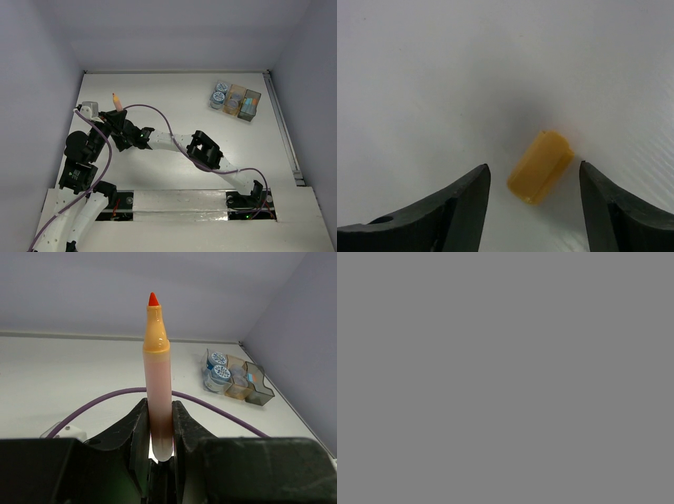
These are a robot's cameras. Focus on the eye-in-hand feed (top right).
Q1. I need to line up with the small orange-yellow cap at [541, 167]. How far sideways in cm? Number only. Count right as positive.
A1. 0.4

